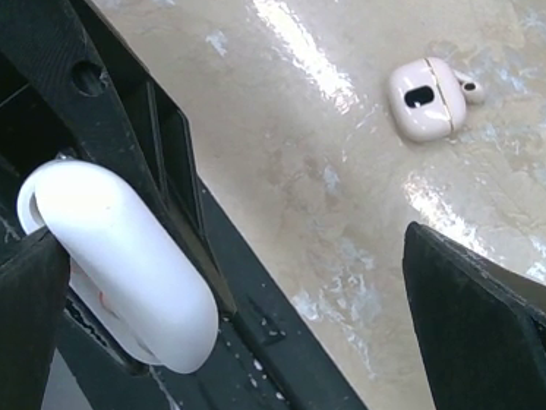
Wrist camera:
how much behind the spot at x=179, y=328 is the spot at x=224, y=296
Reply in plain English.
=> The spot at x=224, y=296 is farther by 0.9 inches.
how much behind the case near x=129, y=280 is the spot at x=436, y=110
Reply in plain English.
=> The spot at x=436, y=110 is farther by 9.0 inches.
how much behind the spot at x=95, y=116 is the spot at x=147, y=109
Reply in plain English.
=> The spot at x=147, y=109 is farther by 1.4 inches.
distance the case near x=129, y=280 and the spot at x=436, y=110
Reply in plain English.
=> Close to 11.0 inches.
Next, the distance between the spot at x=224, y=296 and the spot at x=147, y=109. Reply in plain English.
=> 2.6 inches or so.
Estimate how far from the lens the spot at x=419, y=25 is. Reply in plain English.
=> Roughly 15.8 inches from the viewpoint.
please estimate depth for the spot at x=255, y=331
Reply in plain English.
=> Estimated at 15.5 inches.
